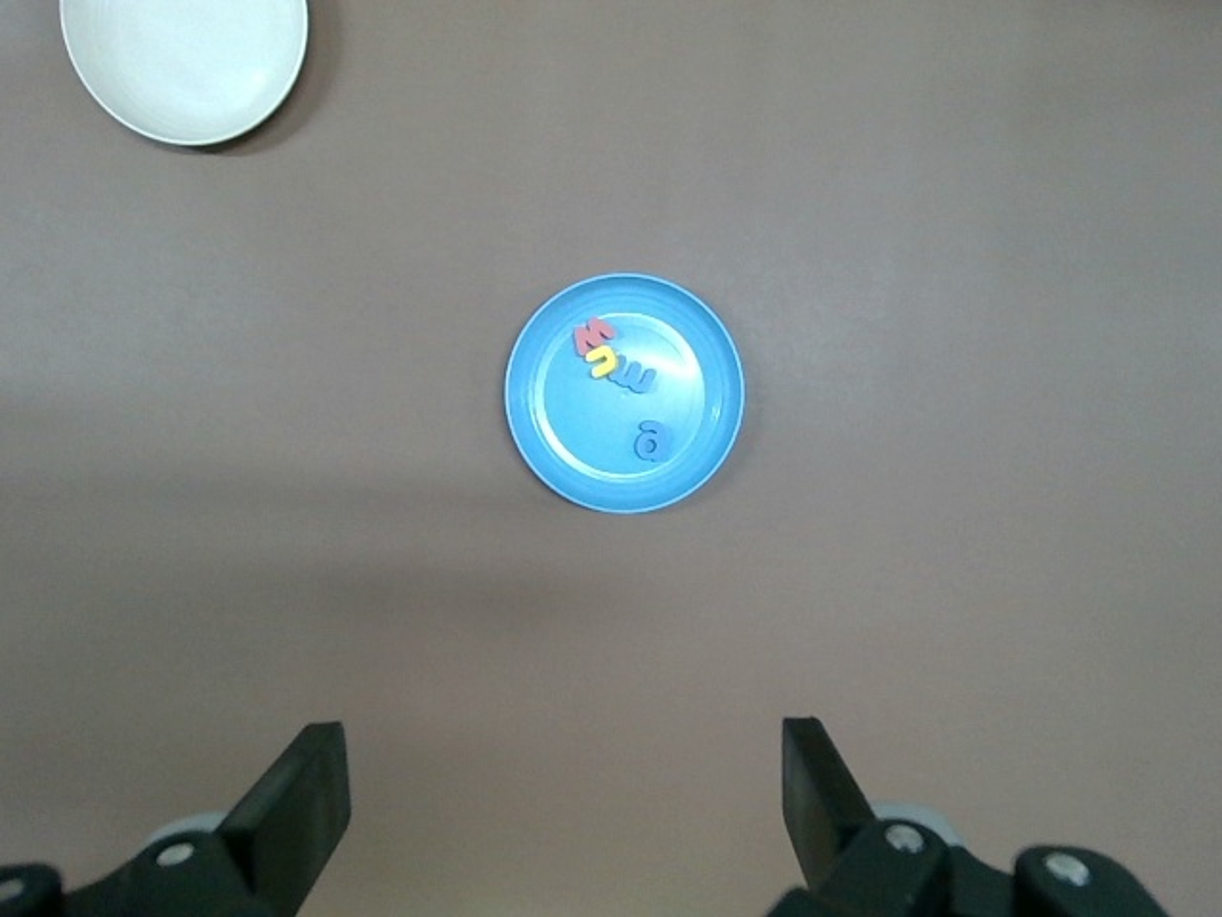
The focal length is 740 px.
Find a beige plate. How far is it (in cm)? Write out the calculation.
Pixel: (184, 106)
Edge pixels: (77, 73), (298, 73)
Size in pixels = 298 - 77 = 221 px
Real size ≈ 17.6 cm
Depth = focal length * real size / size in pixels = 740 * 17.6 / 221 = 58.9 cm
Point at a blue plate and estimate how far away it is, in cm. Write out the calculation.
Pixel: (676, 356)
Edge pixels: (505, 393), (745, 393)
Size in pixels = 745 - 505 = 240 px
Real size ≈ 20.0 cm
Depth = focal length * real size / size in pixels = 740 * 20.0 / 240 = 61.7 cm
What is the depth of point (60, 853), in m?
0.685
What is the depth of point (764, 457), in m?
0.638
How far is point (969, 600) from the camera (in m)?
0.646
